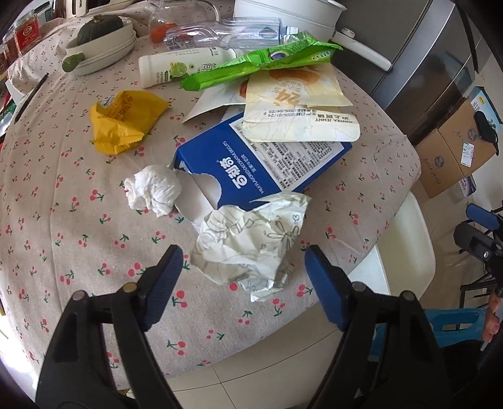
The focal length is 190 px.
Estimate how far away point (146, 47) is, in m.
0.28
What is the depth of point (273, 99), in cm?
14.5
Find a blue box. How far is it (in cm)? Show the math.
Location: (248, 170)
Edges: (179, 146), (310, 182)
Span in the image = √((310 - 179)² + (182 - 146)²) = 136 px
True span ≈ 11.3 cm
Depth = focal length × true span / span in the image = 190 × 11.3 / 136 = 15.8 cm
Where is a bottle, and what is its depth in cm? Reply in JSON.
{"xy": [157, 68], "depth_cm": 19.2}
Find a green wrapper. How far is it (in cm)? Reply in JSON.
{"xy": [306, 51], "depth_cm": 11.4}
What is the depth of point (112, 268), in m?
0.12
